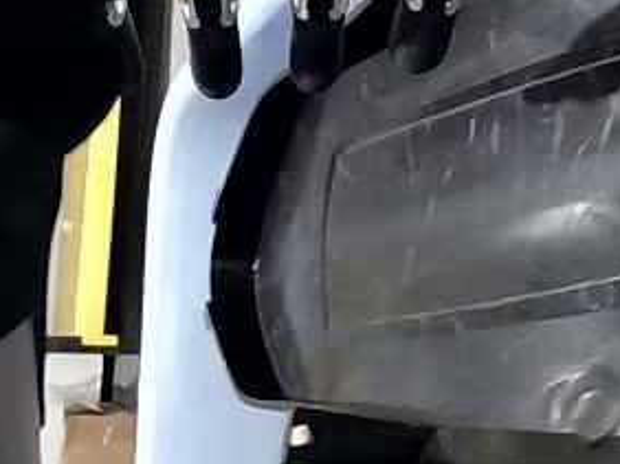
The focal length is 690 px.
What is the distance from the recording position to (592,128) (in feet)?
0.567

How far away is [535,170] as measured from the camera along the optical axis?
18.5 cm

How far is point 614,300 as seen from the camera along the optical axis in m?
0.164

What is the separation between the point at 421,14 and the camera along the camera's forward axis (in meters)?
0.147

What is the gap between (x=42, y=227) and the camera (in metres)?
0.068

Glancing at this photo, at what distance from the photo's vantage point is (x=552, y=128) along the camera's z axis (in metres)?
0.182

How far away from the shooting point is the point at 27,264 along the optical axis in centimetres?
6.8

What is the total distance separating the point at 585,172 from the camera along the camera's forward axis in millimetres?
174
